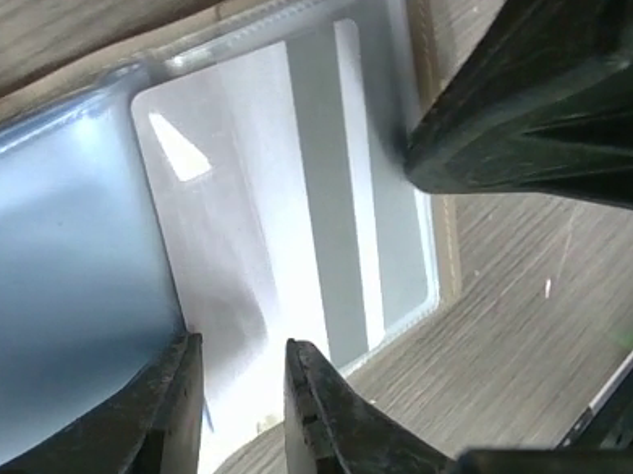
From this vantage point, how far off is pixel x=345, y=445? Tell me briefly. 3.4 inches, roughly.
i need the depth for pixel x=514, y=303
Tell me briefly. Approximately 10.3 inches.
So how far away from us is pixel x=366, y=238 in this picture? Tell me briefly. It's roughly 7.4 inches from the lens.
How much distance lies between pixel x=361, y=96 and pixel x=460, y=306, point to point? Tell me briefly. 3.7 inches or so.
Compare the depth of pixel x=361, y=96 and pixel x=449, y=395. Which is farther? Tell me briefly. Pixel x=449, y=395, by depth.
